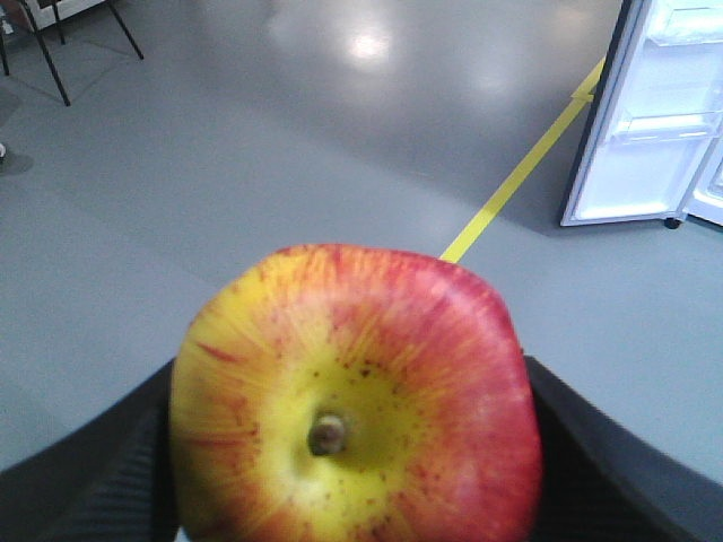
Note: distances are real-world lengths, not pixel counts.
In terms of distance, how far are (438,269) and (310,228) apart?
5.758ft

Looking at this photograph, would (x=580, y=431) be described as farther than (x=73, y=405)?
No

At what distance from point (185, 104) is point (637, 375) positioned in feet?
6.559

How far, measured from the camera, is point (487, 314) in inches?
3.87

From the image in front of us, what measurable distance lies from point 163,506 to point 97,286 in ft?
5.847

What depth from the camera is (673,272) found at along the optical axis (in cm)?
165.4

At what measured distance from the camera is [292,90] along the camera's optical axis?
2461 millimetres

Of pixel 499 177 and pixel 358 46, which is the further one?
pixel 358 46

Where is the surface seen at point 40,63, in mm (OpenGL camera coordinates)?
(-1534, 916, -2698)

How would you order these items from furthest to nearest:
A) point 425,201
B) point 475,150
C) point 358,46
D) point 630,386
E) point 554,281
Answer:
point 358,46, point 475,150, point 425,201, point 554,281, point 630,386

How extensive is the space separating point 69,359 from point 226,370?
5.394 ft

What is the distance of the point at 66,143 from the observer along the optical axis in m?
2.234

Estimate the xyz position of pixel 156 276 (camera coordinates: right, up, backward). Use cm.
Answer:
(-62.6, -6.8, -172.4)

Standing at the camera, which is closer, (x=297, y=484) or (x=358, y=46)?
(x=297, y=484)

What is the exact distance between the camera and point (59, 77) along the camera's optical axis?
2374 mm

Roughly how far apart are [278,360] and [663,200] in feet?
6.160

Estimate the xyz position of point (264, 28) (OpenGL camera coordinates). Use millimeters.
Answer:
(-491, 1173, -2909)

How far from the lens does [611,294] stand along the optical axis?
160.5cm

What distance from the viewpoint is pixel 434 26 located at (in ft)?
9.327

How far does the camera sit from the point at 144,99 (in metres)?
2.450

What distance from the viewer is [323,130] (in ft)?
7.367

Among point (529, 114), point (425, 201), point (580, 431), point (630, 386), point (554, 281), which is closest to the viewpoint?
point (580, 431)

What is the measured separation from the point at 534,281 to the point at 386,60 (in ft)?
4.732
